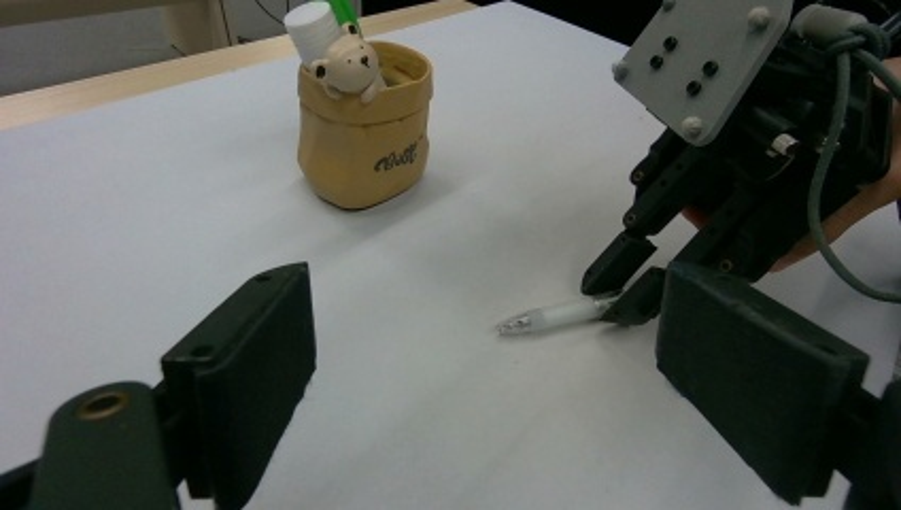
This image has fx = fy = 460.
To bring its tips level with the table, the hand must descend 10.7 centimeters.
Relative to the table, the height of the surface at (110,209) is 0.0 centimeters.
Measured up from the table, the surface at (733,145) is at 10.7 centimeters.
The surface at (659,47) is 13.3 centimeters above the table.
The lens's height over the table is 19.1 centimeters.
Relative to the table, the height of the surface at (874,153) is 11.8 centimeters.
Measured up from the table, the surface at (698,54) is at 13.7 centimeters.
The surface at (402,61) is 7.0 centimeters above the table.
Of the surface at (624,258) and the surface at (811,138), the surface at (624,258) is lower.
